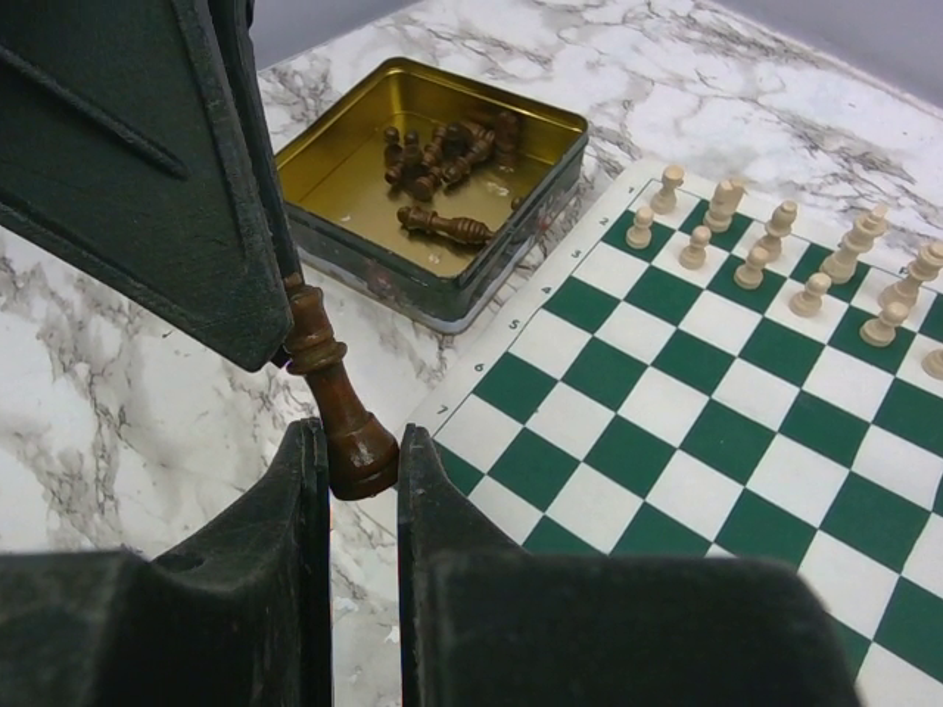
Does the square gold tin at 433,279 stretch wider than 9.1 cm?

Yes.

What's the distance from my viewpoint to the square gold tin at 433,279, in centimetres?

36.5 cm.

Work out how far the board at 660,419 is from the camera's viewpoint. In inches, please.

14.0 in.

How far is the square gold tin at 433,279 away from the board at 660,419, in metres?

0.149 m.

